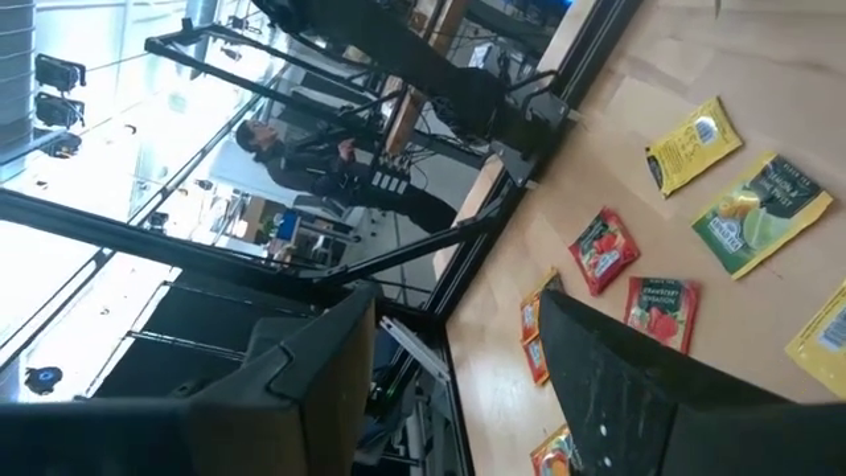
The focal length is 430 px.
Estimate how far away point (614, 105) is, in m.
0.499
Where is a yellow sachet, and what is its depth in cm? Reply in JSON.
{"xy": [703, 140], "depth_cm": 35.8}
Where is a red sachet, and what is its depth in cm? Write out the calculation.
Location: (603, 250)
Edges: (581, 270), (624, 229)
Apparent size = √((624 - 581)² + (270 - 229)²) = 59 px
Real size ≈ 6.3 cm
Distance from the camera = focal length · real size / apparent size = 430 · 6.3 / 59 = 45.9 cm
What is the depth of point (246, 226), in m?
4.801
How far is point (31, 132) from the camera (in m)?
3.040
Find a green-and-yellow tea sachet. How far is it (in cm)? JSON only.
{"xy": [773, 200], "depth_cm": 29.0}
